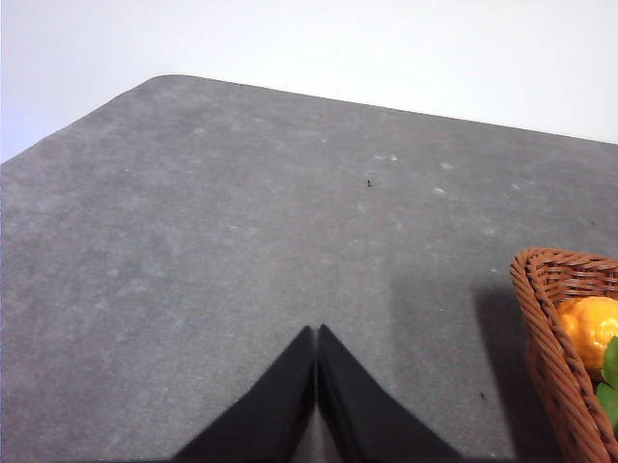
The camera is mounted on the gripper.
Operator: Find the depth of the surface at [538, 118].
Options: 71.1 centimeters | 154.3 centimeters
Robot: 71.1 centimeters
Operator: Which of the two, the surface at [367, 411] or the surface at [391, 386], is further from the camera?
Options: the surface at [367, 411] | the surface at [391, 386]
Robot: the surface at [391, 386]
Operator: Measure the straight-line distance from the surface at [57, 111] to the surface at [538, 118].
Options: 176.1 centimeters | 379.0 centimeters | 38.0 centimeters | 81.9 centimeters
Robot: 81.9 centimeters
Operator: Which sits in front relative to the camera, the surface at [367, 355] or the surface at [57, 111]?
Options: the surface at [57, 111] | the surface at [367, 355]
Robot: the surface at [367, 355]
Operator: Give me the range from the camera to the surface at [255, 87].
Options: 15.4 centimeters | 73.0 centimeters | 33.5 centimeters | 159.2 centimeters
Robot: 73.0 centimeters
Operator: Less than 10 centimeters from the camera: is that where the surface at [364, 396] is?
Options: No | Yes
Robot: Yes
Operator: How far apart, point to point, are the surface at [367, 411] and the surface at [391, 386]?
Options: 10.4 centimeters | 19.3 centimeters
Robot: 19.3 centimeters
